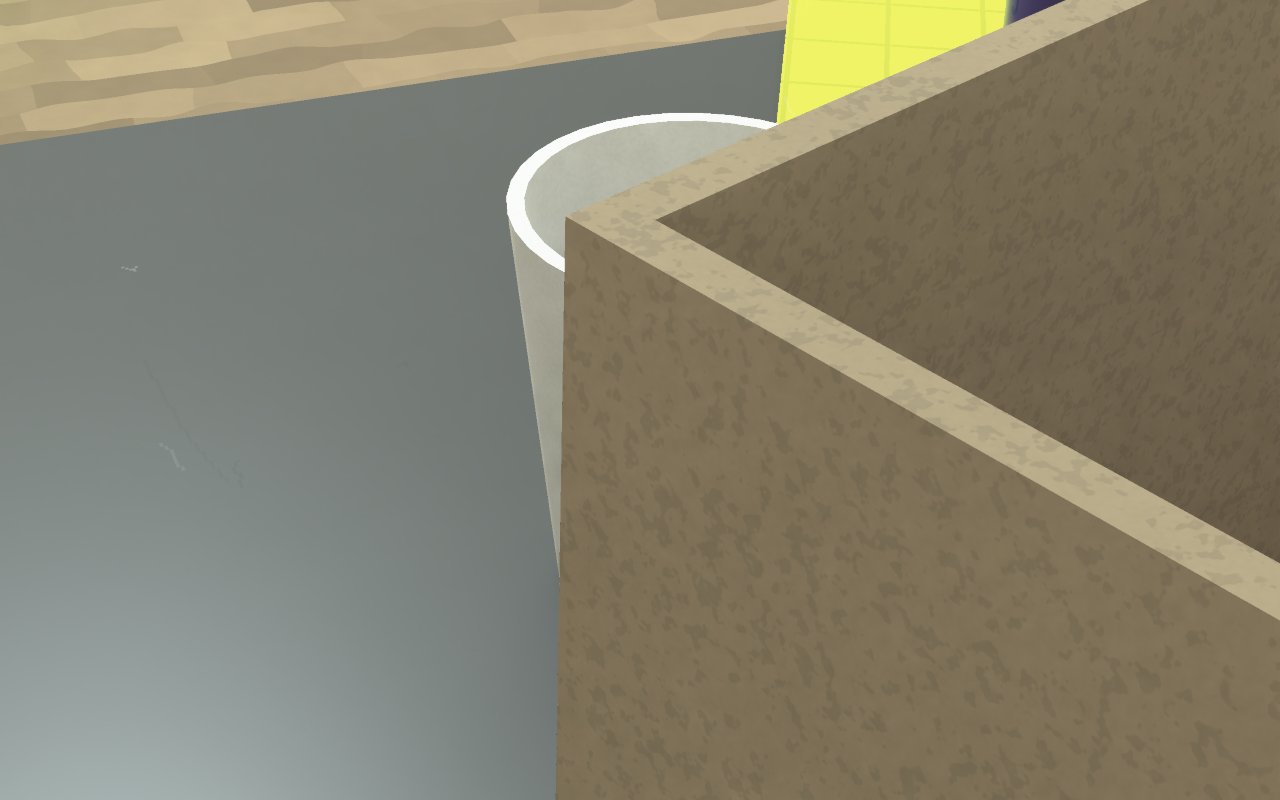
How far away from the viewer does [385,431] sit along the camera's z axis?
0.510 meters

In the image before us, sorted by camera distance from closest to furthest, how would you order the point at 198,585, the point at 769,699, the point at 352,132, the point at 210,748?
the point at 769,699
the point at 210,748
the point at 198,585
the point at 352,132

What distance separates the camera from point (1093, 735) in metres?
0.212

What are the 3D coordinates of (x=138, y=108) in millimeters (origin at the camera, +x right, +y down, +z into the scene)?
(-441, -256, 2229)

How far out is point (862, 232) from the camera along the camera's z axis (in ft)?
0.870

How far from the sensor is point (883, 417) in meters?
0.217

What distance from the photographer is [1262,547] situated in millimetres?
372

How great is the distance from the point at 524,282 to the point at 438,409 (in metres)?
0.099

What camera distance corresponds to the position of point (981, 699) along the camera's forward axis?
0.726 ft

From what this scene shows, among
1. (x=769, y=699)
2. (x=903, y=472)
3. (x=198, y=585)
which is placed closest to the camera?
(x=903, y=472)

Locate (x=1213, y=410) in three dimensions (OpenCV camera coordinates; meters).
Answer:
(0.077, 0.001, 0.341)

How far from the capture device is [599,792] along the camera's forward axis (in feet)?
0.899

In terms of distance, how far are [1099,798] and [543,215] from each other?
243 mm

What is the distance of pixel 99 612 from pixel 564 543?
0.719 feet

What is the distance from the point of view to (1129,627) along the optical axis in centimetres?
20.4

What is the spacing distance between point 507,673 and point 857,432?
0.237 metres

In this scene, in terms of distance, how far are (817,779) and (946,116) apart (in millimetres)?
72

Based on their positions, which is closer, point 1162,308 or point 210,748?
point 1162,308

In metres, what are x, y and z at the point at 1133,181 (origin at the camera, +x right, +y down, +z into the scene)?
(0.058, -0.026, 0.300)

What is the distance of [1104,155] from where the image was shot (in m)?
0.293

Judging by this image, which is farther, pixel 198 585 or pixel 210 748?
pixel 198 585

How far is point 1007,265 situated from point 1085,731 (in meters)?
0.087
